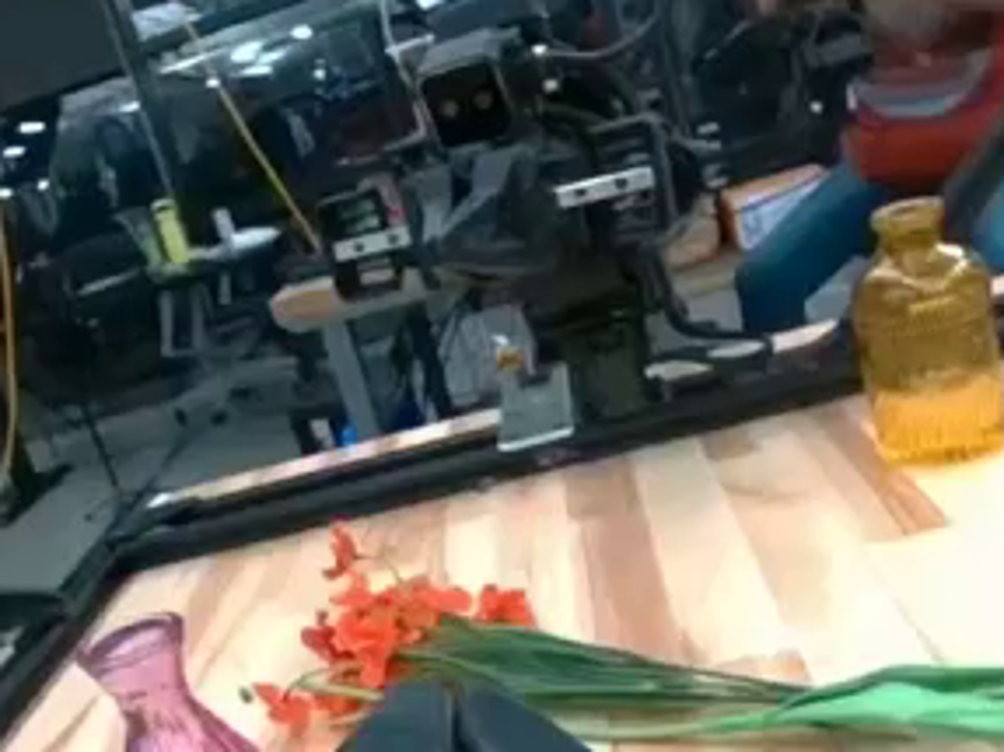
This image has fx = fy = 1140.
Would a gripper nudging the yellow vase straight to the image's closest side edge push it right or left?
=> Right
Suppose a sheet of paper hides the photo's right half. Would most of the yellow vase be hidden?
=> Yes
